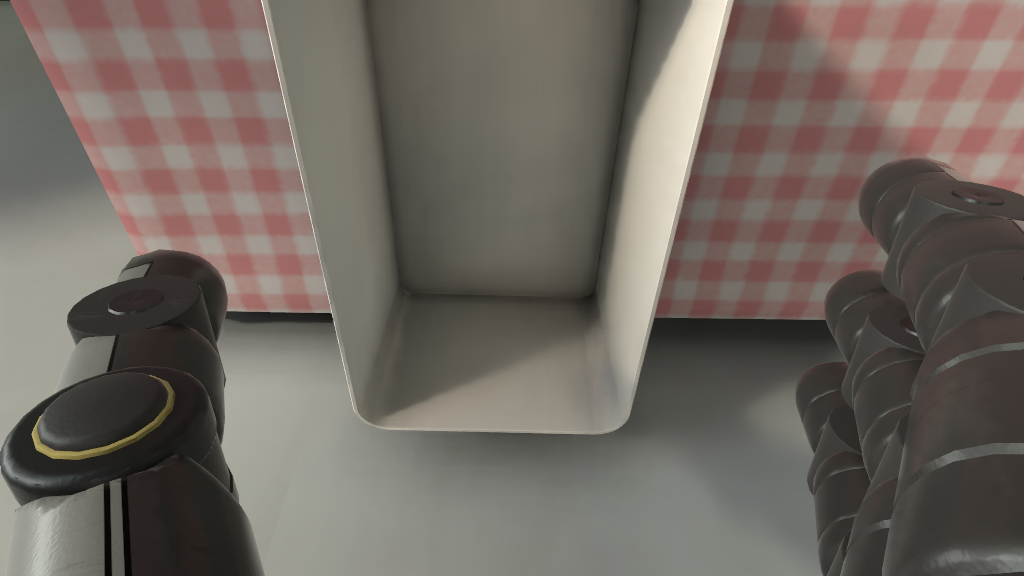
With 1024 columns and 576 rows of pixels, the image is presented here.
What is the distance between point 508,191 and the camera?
0.298 metres

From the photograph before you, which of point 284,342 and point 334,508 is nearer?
point 334,508

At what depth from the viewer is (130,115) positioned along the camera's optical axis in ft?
0.904

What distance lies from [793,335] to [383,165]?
0.275 metres

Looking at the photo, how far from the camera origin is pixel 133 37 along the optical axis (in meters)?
0.254

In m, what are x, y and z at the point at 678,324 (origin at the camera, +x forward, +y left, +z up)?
(0.386, -0.109, -0.024)

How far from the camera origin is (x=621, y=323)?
0.903ft

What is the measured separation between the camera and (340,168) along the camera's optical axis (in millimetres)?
224

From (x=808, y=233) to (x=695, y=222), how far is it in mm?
62

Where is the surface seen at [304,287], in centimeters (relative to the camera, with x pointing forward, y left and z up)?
(34.2, 12.0, 0.0)

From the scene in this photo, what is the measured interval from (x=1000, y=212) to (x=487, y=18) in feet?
0.643

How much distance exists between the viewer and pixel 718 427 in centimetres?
32.3

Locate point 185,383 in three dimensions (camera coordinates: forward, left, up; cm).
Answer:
(10.2, 5.6, -1.7)

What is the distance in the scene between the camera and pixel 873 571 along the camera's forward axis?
8.1cm

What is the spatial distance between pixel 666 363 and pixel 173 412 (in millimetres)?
304

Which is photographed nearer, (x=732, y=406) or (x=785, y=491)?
(x=785, y=491)

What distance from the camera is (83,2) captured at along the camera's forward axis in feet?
0.802

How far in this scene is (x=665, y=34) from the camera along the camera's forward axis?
208mm

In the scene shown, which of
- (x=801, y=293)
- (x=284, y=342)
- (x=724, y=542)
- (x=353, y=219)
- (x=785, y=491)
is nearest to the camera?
(x=353, y=219)

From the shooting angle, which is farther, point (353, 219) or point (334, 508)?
point (334, 508)

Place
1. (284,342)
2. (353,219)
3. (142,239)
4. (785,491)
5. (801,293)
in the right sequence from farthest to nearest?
(284,342)
(801,293)
(142,239)
(785,491)
(353,219)

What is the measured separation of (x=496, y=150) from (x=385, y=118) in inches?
2.11

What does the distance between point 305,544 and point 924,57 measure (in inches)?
13.79
